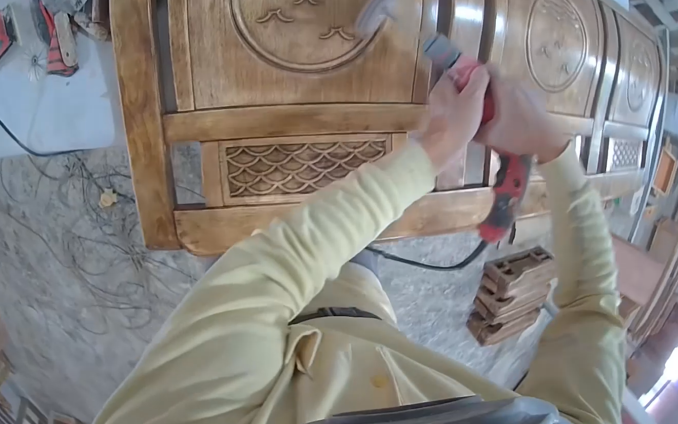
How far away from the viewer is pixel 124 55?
0.338m

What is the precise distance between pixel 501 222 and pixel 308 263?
10.71 inches

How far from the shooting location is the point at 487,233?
395mm

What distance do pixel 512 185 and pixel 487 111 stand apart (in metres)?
0.107

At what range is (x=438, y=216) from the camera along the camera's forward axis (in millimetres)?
589

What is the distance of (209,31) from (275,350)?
0.411 meters

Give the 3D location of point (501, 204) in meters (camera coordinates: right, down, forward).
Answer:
(0.221, -0.005, 0.387)

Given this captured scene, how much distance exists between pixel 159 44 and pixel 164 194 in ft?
0.792

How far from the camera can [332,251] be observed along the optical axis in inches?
11.72

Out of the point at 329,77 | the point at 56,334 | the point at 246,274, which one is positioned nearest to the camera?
the point at 246,274

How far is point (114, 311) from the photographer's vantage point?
130.4 cm

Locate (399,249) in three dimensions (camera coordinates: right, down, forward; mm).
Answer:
(297, 189, 1539)

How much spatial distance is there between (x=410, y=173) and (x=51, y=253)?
5.636ft

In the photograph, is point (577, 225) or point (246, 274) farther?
point (577, 225)

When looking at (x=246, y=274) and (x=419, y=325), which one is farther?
(x=419, y=325)

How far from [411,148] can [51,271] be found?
5.918ft

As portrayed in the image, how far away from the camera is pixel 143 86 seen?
1.247ft

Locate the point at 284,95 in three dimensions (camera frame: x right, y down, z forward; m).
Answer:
(-0.082, -0.177, 0.455)

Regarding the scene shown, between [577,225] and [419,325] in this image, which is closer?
[577,225]

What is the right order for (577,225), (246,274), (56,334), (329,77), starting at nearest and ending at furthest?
1. (246,274)
2. (577,225)
3. (329,77)
4. (56,334)

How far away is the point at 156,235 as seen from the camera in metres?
0.474

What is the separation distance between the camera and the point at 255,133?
0.474m

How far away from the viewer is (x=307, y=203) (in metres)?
0.313
